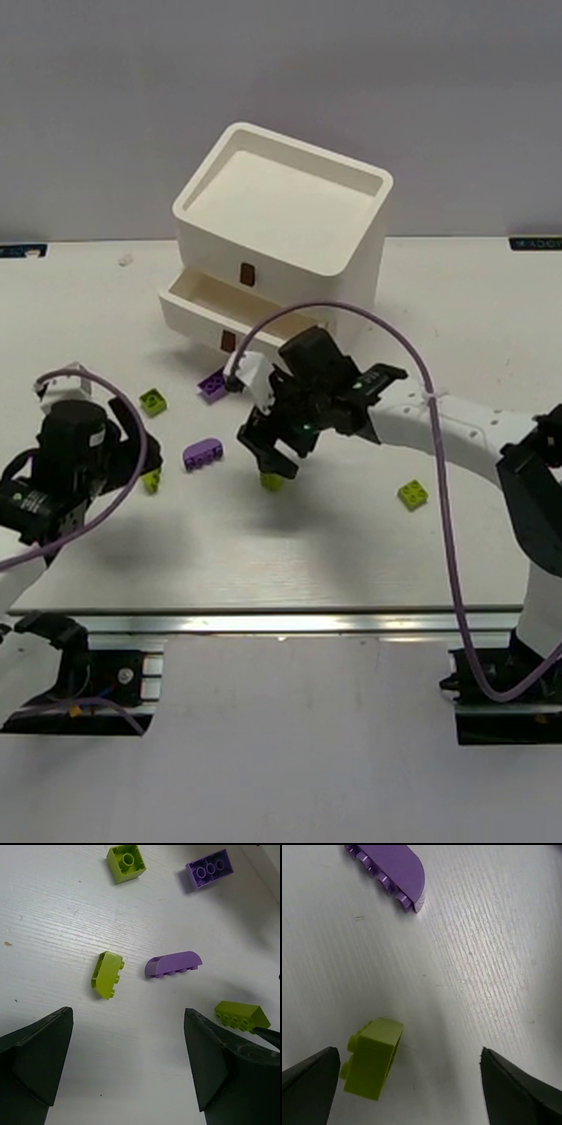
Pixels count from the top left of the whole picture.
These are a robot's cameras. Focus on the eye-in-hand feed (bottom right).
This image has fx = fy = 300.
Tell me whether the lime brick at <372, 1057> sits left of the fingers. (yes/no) Yes.
